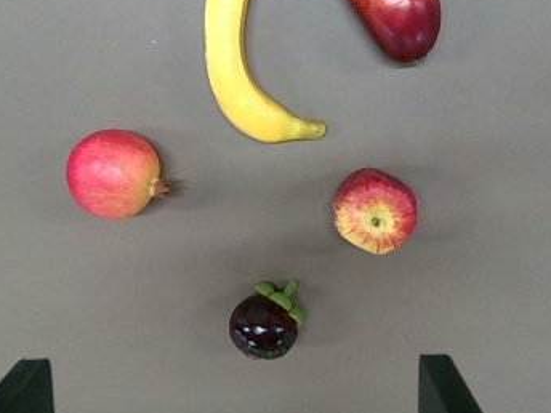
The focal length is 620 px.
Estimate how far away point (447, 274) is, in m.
0.576
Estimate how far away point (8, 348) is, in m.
0.616
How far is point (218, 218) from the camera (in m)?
0.579
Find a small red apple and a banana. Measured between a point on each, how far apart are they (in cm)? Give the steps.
Small red apple: pixel (375, 205), depth ~ 50.7 cm
Banana: pixel (250, 109), depth ~ 53.0 cm
Gap across the image ~ 13.0 cm
Depth gap = 53.0 - 50.7 = 2.3 cm
Distance = sqrt(gap across the image**2 + depth gap**2) = sqrt(13.0**2 + 2.3**2) = 13.2 cm
